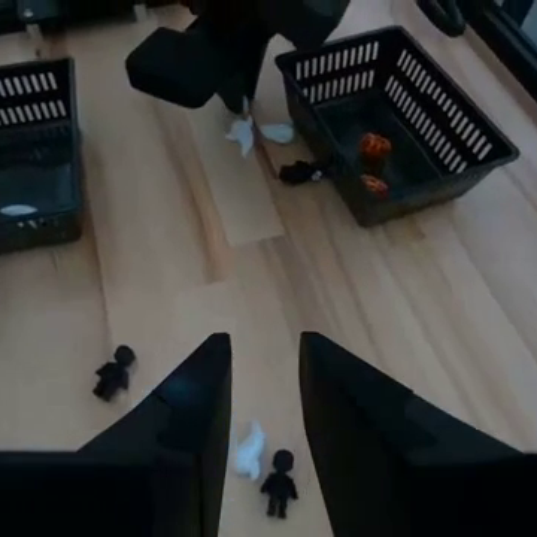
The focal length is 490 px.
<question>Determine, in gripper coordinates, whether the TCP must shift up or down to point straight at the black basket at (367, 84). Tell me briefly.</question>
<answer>Move the gripper up.</answer>
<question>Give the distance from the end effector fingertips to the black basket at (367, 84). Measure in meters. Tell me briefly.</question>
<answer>approx 0.371 m</answer>
